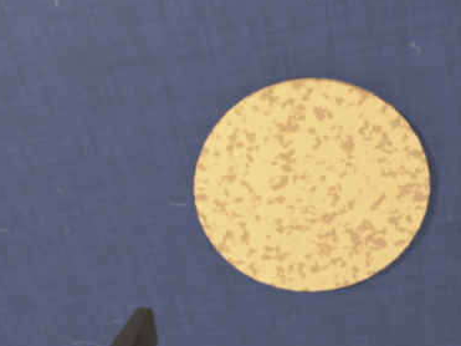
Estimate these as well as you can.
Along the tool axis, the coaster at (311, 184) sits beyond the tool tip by 100 millimeters.
